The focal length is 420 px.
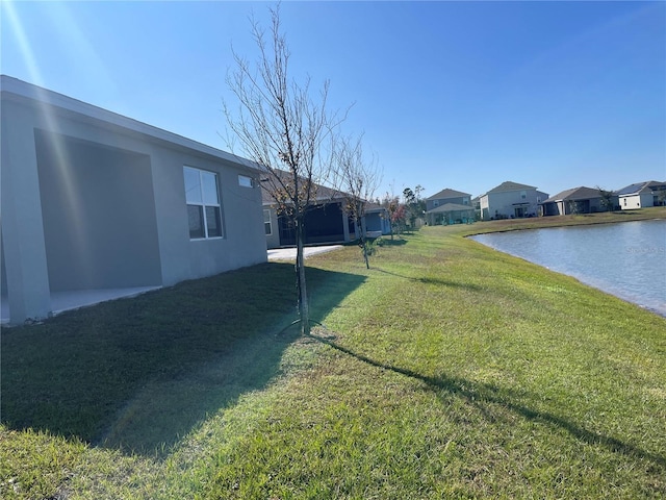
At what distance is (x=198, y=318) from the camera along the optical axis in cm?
641

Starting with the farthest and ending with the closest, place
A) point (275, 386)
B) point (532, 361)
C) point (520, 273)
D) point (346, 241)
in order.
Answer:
1. point (346, 241)
2. point (520, 273)
3. point (532, 361)
4. point (275, 386)

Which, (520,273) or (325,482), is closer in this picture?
(325,482)

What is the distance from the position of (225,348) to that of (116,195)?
5.43 metres

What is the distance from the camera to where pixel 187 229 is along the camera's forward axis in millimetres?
9656

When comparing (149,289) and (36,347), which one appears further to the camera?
(149,289)

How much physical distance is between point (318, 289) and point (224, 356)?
187 inches

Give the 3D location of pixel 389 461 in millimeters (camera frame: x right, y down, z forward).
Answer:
(387, 1447, 2844)

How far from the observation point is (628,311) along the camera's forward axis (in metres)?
9.14

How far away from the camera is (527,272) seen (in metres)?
15.3

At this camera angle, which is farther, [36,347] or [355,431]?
[36,347]

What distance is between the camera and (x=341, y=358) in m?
4.87

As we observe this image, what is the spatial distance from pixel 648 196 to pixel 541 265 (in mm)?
68864

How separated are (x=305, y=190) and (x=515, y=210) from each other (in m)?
75.7

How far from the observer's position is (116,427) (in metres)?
3.26

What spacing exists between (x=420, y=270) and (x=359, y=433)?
10515 mm

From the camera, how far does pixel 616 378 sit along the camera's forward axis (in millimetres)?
4500

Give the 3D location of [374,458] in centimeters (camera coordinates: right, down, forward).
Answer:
(28, 144, 287)

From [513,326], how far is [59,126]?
25.7 feet

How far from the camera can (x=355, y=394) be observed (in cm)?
388

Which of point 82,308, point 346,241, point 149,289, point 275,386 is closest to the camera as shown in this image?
point 275,386

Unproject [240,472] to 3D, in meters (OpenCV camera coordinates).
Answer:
(-0.60, 1.45, 2.71)

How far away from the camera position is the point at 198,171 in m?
10.4
